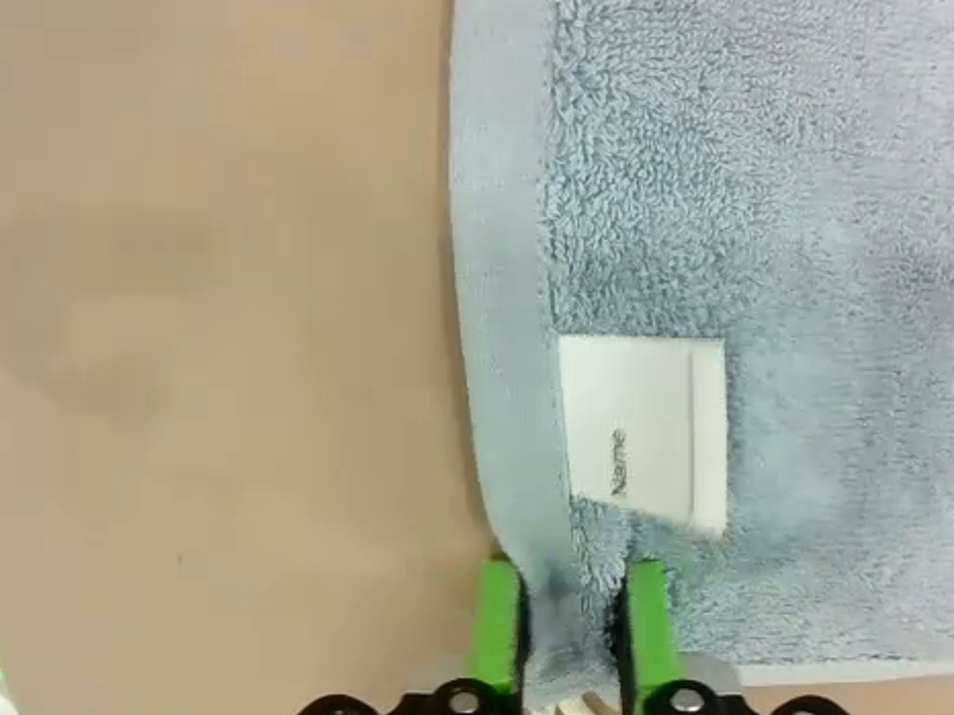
I'm about to grab the white label at <643, 398>. How wide is it, in centimetres? Use a full sentence.
=> Measured across, the white label at <643, 398> comes to 3.0 cm.
If I'm looking through this camera, how far away is the pale blue-grey terry towel, in centimetres? Use a full sentence.
=> The depth of the pale blue-grey terry towel is 12.4 cm.
Where along the depth axis is the white label at <643, 398>, counting from the camera, in centimetres? Use a full sentence.
=> The camera sees the white label at <643, 398> at a depth of 13.8 cm.
